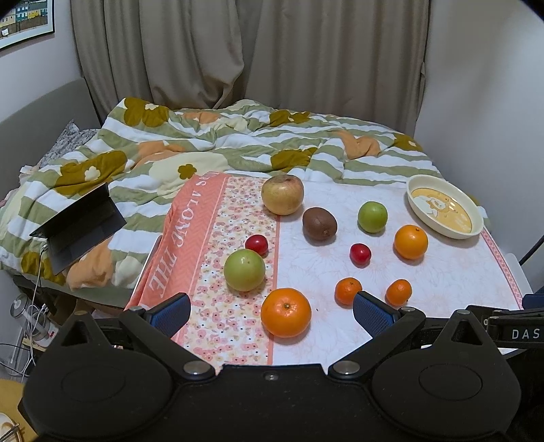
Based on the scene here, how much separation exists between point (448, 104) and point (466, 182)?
1.440 feet

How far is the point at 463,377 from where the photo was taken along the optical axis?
45mm

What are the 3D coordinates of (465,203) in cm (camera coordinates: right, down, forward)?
(45.8, -7.9, 46.8)

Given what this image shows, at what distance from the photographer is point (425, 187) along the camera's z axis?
0.514 metres

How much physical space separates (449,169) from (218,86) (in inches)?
53.40

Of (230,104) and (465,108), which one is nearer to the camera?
(465,108)

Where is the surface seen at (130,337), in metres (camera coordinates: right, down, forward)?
(-0.054, 0.038, 0.080)

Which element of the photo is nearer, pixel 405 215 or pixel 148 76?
pixel 405 215

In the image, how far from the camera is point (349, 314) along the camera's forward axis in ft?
1.014

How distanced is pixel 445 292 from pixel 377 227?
160mm

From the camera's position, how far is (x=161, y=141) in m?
0.933

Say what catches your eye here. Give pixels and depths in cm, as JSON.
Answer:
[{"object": "dark open laptop", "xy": [80, 231], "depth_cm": 65.0}]

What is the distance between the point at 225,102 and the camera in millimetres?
1366

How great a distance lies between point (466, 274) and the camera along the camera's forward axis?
1.153 ft

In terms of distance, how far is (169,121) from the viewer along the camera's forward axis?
1.000m

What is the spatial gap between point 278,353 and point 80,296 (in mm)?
725

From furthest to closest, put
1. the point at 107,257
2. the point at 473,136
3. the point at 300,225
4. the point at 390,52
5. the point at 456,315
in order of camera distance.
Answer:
the point at 390,52, the point at 473,136, the point at 107,257, the point at 300,225, the point at 456,315

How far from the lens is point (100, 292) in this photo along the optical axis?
2.067ft
